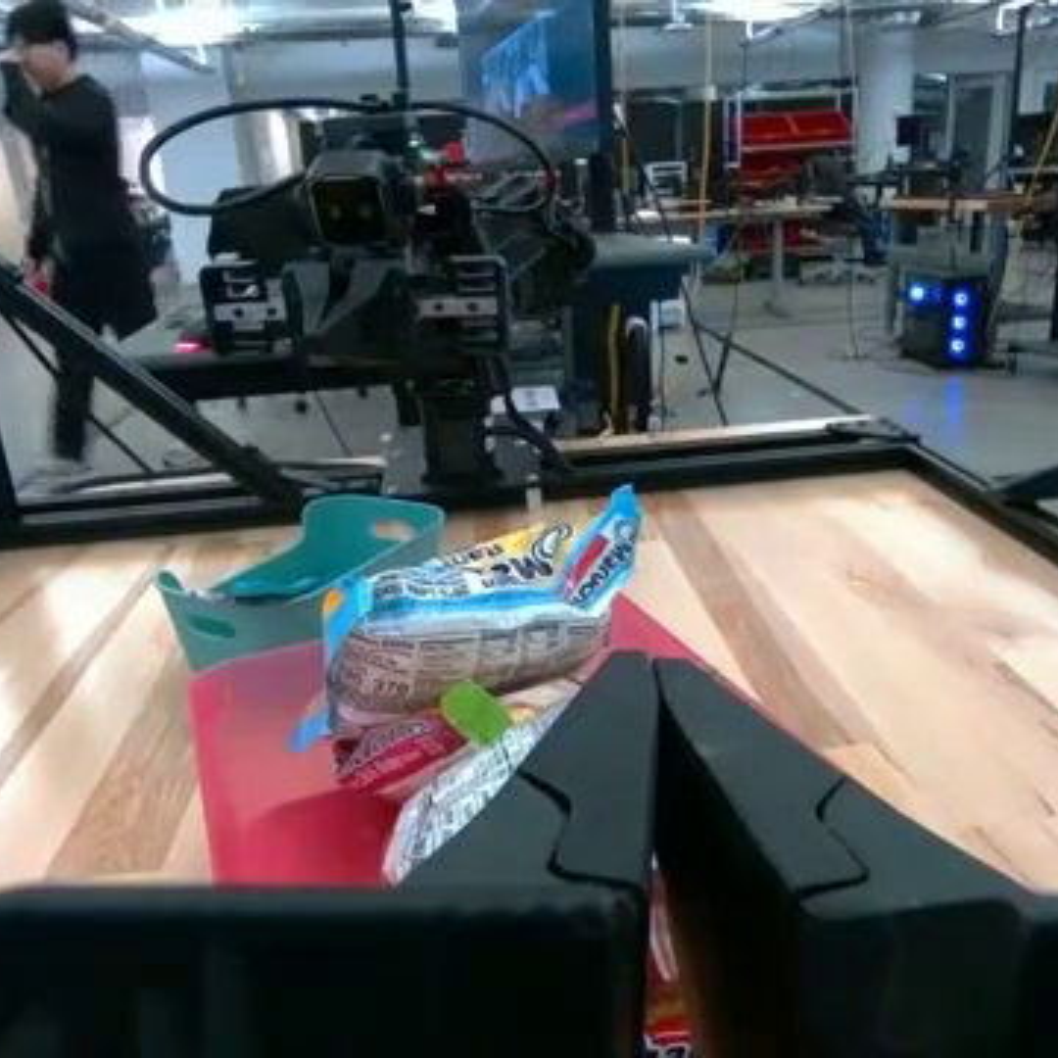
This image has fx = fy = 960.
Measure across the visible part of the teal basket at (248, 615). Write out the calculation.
Actual span ~ 16.7 cm
Opposite edges: (177, 633), (438, 511)
Span in the image = sqrt((438 - 177)**2 + (633 - 511)**2) = 288 px
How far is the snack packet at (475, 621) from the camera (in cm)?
34.5
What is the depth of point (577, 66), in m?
1.034
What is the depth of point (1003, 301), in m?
5.135
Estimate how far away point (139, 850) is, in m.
0.384
